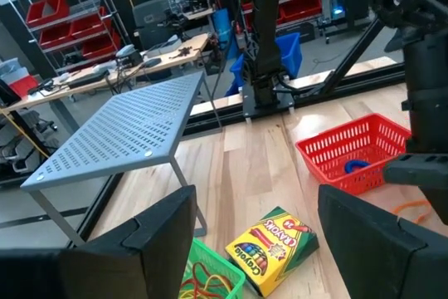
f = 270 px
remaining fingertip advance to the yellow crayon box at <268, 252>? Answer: 17.1 centimetres.
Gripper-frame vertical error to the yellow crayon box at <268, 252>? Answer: Go 17.2 centimetres down.
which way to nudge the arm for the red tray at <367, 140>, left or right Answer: I'd say right.
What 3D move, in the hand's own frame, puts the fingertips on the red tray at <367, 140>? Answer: Move the gripper 22.3 centimetres right, 8.6 centimetres down and 35.3 centimetres forward.
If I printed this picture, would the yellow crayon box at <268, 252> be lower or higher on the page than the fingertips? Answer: The yellow crayon box at <268, 252> is lower in the picture.
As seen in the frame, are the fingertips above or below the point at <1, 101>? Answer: The fingertips appear below the point at <1, 101> in the frame.
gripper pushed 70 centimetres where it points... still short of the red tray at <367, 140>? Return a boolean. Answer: false
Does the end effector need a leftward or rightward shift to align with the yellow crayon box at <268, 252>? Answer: Right, no doubt.
